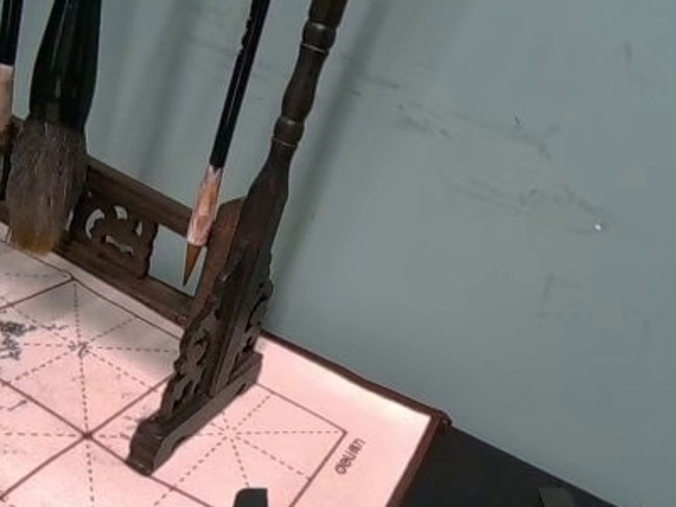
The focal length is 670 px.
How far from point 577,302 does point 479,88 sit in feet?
0.448

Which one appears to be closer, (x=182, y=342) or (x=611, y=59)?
(x=182, y=342)

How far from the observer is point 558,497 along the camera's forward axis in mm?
157

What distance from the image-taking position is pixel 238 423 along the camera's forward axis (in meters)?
0.356

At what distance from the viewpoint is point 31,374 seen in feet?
1.117

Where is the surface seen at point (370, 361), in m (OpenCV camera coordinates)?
(0.022, 0.072, 0.438)

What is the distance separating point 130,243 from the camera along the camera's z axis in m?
0.339

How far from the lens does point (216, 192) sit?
0.977 ft

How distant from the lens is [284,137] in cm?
28.7

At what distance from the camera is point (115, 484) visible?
11.64 inches

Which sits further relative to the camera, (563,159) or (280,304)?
(280,304)

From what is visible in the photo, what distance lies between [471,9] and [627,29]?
0.271 feet

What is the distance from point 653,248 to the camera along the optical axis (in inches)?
14.34

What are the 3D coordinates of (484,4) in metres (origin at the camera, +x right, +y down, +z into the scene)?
(0.079, -0.134, 0.363)

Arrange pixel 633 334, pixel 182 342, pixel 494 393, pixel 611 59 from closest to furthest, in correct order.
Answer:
pixel 182 342 < pixel 611 59 < pixel 633 334 < pixel 494 393

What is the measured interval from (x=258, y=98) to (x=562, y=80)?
0.590ft

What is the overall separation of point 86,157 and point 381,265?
0.182 m

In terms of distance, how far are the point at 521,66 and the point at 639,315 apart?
15.7cm

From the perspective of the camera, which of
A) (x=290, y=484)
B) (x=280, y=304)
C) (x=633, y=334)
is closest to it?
(x=290, y=484)

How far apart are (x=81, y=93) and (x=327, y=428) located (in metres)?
0.215

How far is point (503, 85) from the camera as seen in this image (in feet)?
1.214

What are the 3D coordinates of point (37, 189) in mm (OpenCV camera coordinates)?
(-137, -29, 314)
